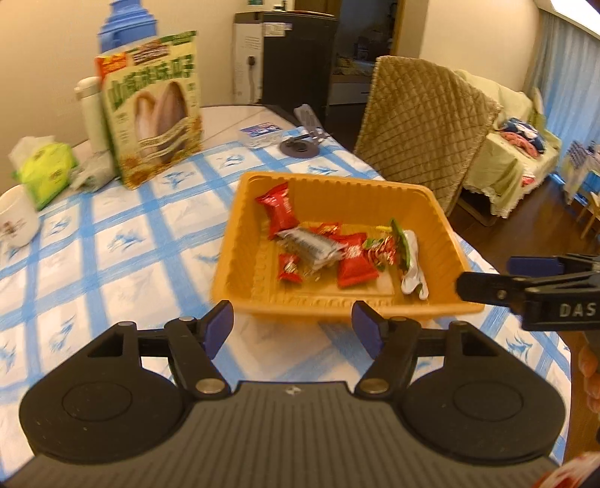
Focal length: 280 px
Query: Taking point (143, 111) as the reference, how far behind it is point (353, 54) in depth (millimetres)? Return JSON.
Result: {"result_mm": 3061}
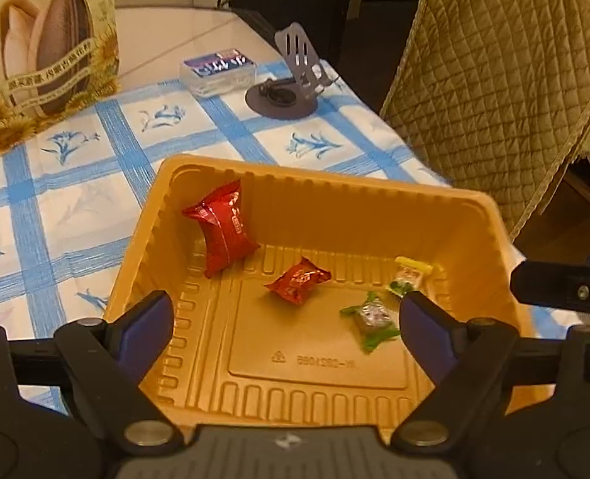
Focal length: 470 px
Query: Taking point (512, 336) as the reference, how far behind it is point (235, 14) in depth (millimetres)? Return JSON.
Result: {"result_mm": 636}
